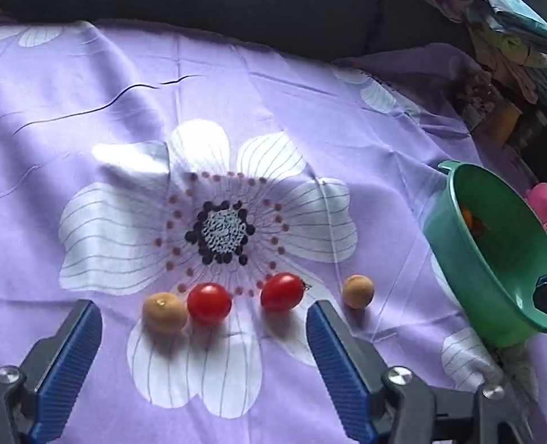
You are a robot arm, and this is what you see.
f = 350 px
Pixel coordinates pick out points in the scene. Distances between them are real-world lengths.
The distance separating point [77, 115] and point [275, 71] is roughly 28.4 centimeters.
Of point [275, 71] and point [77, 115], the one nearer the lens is point [77, 115].
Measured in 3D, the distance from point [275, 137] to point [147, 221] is 16.0 centimeters.
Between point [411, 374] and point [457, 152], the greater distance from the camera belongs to point [457, 152].
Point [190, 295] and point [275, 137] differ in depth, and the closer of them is point [190, 295].
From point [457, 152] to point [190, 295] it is 51.5 centimeters.
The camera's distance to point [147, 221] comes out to 22.7 centimeters.
